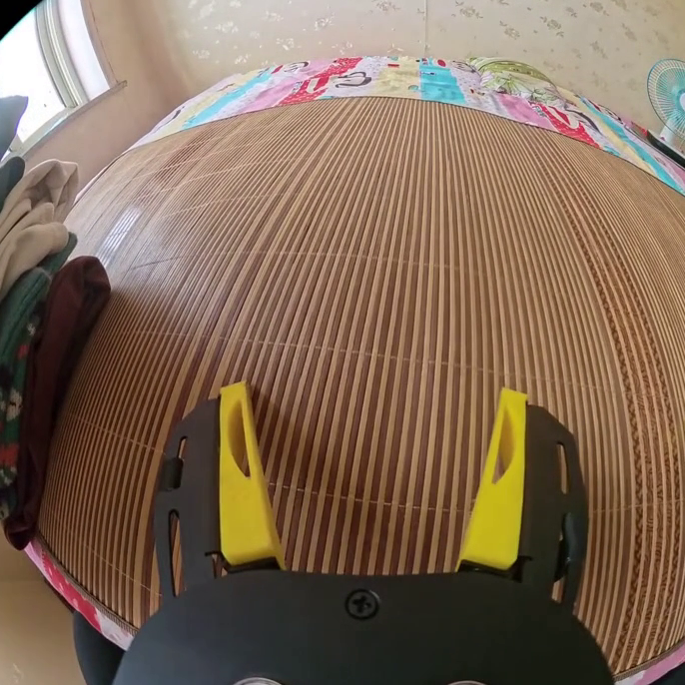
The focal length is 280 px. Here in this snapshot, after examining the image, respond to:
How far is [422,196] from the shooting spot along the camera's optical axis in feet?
0.932

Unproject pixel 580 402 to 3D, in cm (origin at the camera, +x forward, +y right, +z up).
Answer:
(15.3, 17.1, -3.8)

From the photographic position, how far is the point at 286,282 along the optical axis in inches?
9.25

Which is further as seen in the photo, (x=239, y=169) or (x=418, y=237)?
(x=239, y=169)

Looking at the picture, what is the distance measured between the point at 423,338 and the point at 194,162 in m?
0.554

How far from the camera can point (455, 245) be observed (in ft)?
0.780

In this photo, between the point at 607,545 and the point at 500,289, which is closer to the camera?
the point at 607,545

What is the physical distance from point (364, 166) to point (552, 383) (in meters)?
0.328

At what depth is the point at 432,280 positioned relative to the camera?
0.219 metres

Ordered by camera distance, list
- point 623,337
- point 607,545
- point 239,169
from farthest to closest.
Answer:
point 239,169, point 623,337, point 607,545

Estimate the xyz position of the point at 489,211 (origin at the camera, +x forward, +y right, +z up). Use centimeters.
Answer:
(26.7, 15.5, 14.9)

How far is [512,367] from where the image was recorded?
174mm

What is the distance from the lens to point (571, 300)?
200 millimetres

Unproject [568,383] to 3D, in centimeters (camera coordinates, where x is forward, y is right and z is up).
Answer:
(16.2, 16.4, -2.5)

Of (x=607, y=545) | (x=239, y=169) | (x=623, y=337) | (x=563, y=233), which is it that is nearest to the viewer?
(x=607, y=545)

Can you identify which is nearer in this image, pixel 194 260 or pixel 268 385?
pixel 268 385

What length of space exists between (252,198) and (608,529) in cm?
46.8

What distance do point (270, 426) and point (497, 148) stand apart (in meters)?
0.510

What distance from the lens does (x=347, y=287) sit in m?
0.224

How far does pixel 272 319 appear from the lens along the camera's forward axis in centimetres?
21.7

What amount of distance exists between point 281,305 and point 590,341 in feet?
0.846

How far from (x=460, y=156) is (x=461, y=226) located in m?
0.181

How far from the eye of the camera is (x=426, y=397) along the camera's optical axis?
17.0 cm
